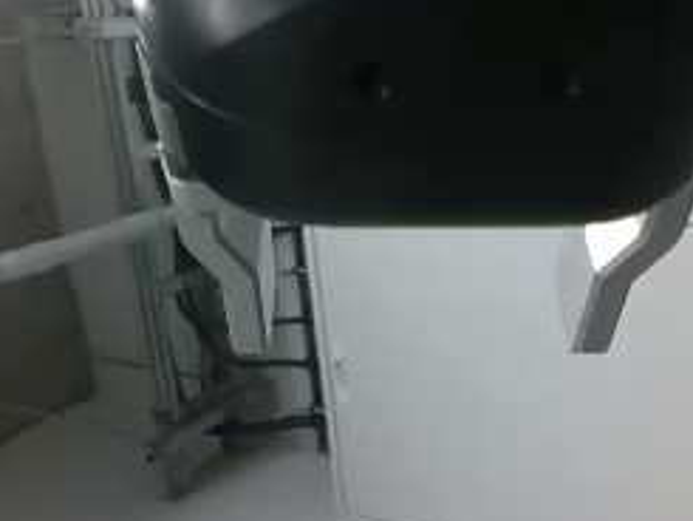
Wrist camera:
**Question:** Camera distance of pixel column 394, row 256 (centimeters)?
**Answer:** 155.1

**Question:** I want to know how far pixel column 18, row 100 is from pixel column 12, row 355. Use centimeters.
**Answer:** 69.3

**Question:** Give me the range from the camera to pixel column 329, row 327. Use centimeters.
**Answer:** 169.6

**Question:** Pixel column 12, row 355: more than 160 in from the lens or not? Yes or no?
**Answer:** no

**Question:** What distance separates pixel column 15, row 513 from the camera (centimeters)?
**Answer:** 199.1

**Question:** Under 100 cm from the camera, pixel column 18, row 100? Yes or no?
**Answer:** no

